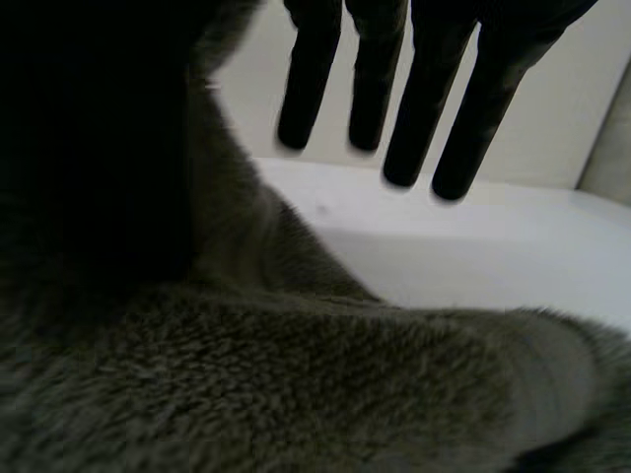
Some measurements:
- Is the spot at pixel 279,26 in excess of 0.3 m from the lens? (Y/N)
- Y.
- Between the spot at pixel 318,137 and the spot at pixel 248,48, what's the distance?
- The distance is about 0.170 m.
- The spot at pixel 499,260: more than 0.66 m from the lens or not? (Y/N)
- N.
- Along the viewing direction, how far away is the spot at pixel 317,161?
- 0.647 m or so.
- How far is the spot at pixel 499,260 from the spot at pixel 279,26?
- Estimated: 0.459 m.
